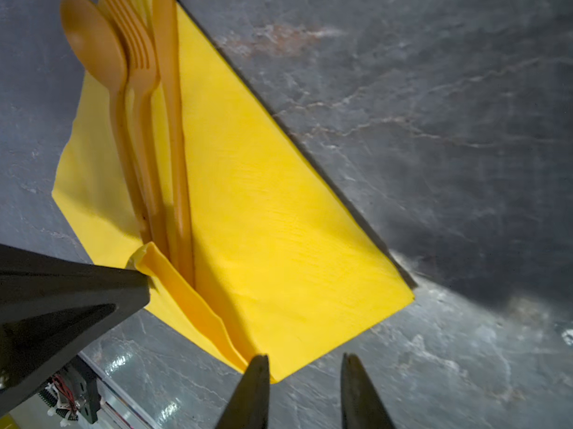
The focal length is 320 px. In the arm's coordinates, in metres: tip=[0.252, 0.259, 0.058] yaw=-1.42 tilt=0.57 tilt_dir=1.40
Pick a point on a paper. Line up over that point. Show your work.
Paper: at (297, 282)
Where the gripper would land: (356, 293)
Error right in the image ≈ -0.029 m
Error up in the image ≈ -0.004 m
Image right, in the arm's axes = (cos(yaw), sin(yaw)) = (cos(-1.42), sin(-1.42)) = (0.150, -0.989)
Image up, in the arm's axes = (-sin(yaw), cos(yaw)) = (0.989, 0.150)
Move = error right × image right + error up × image up = -0.029 × (0.150, -0.989) + (-0.004) × (0.989, 0.150) = (-0.008, 0.028) m
Target = tip + move = (0.252, 0.259) + (-0.008, 0.028) = (0.244, 0.287) m
Length of the move = √((-0.008)² + 0.028²) = 0.029 m
Lined up before the move (within 0.02 m)? 0.029 ≥ 0.02, so no
